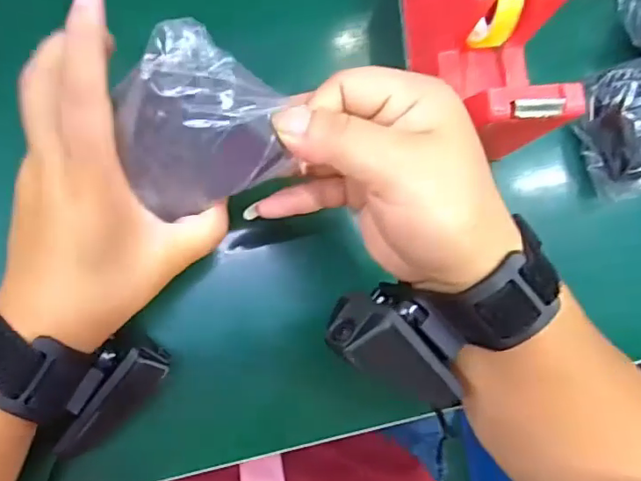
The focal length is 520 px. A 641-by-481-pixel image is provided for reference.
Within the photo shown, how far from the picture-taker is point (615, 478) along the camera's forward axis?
286mm

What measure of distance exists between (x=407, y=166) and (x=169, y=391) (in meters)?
0.191

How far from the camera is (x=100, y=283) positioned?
0.659ft

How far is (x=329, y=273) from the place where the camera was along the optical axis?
0.333 m

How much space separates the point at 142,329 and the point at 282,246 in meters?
0.100

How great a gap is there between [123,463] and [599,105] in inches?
13.48

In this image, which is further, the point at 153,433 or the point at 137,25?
the point at 137,25

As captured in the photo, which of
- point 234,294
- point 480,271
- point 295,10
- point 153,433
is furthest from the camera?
point 295,10

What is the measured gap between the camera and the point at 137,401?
283 mm

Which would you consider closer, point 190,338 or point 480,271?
point 480,271

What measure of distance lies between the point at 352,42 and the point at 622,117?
6.93 inches

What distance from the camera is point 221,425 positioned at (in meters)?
0.305

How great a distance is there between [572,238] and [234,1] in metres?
0.324

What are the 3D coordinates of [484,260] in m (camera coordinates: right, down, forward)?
(0.058, 0.008, 0.212)

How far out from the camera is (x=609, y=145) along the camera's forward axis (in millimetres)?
347

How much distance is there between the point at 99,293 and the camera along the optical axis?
0.202m

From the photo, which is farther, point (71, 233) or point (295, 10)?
point (295, 10)

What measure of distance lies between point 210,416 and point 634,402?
218mm

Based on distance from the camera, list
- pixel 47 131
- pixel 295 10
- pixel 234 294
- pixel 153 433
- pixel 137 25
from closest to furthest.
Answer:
pixel 47 131
pixel 153 433
pixel 234 294
pixel 137 25
pixel 295 10

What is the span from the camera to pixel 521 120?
0.271 meters

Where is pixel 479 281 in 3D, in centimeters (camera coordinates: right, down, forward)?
(5.8, 1.6, 21.6)

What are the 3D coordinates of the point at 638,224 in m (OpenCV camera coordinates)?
(0.225, -0.010, 0.436)

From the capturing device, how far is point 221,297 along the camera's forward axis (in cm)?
31.6
